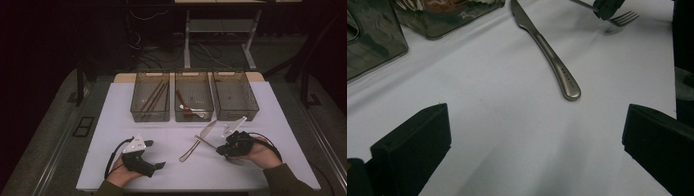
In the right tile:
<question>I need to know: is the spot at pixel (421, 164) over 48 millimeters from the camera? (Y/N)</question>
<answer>Y.</answer>
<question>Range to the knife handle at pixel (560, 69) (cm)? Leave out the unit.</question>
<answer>19.5</answer>
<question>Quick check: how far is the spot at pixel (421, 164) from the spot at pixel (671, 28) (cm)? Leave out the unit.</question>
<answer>43.0</answer>
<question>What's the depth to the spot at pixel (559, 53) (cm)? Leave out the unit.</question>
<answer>22.3</answer>
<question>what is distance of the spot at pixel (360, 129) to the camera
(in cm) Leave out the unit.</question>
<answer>12.7</answer>
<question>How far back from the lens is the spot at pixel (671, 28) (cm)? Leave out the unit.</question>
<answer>32.1</answer>
